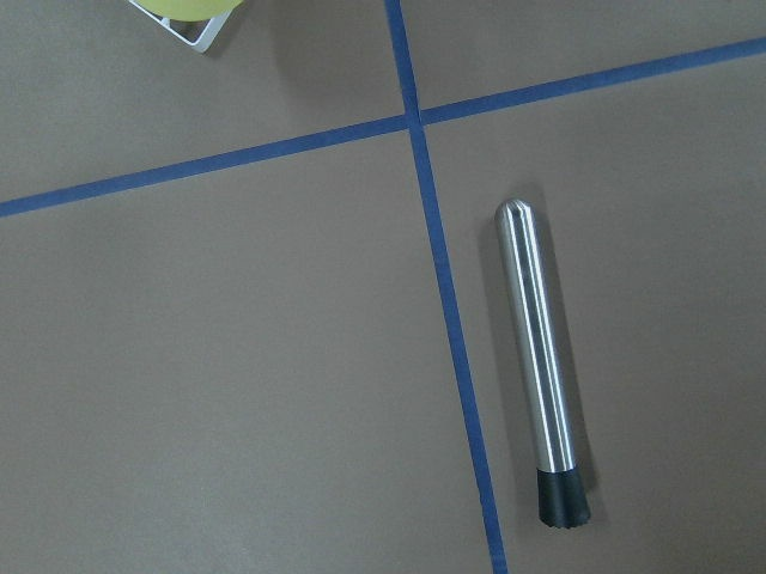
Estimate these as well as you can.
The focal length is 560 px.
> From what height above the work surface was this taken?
36.8 centimeters
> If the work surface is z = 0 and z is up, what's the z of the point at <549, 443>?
1.9 centimeters
